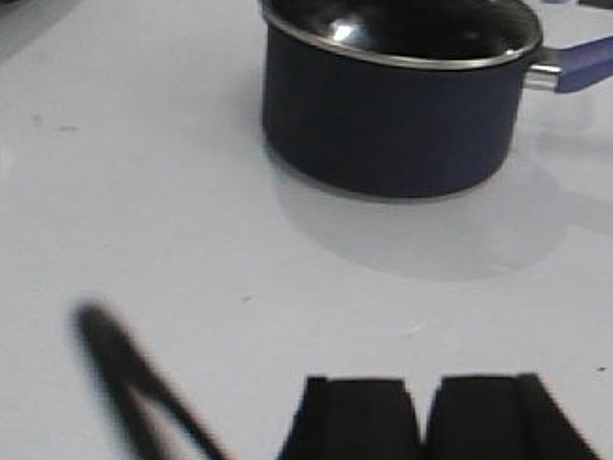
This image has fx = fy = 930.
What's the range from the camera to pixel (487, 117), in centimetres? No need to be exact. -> Approximately 53 centimetres.
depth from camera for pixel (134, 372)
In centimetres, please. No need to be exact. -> The depth is 40 centimetres.
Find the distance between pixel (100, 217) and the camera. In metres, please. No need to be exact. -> It's about 0.50 metres away.
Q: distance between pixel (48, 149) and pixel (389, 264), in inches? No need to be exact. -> My estimate is 8 inches.
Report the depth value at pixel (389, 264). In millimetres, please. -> 484 millimetres.
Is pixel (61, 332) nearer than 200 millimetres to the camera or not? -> No
